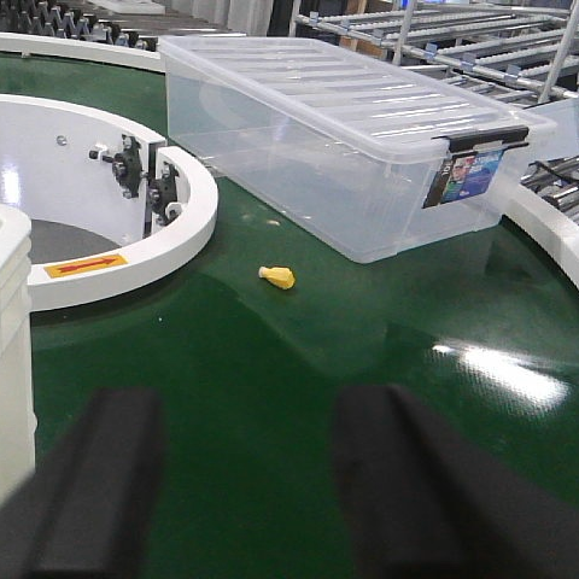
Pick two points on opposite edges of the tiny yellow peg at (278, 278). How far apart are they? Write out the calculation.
Physical size ≈ 3.9 cm
Opposite edges: (262, 278), (293, 278)
Size in pixels = 293 − 262 = 31 px
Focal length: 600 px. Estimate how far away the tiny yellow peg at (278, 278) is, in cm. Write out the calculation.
Depth = focal length × physical size ÷ size in pixels = 600 × 3.9 ÷ 31 = 75.5 cm
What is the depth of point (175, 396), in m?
0.547
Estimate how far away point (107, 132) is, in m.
1.069
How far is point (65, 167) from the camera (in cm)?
109.2
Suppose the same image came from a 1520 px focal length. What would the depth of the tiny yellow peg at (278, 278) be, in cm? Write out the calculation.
Depth = focal length × physical size ÷ size in pixels = 1520 × 3.9 ÷ 31 = 191.2 cm
